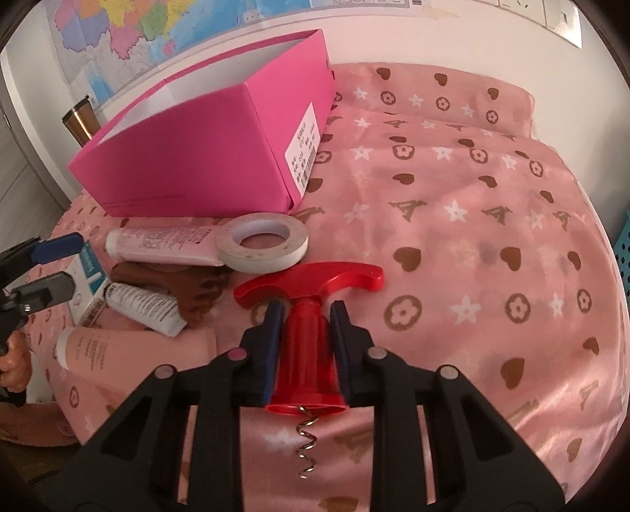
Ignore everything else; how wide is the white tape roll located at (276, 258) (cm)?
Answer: 5.8 cm
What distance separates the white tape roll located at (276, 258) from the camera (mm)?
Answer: 134 mm
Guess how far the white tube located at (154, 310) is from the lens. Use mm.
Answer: 134 mm
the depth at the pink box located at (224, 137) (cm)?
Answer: 12.5 cm
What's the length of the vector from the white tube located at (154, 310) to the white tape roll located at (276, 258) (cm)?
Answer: 9.1 cm
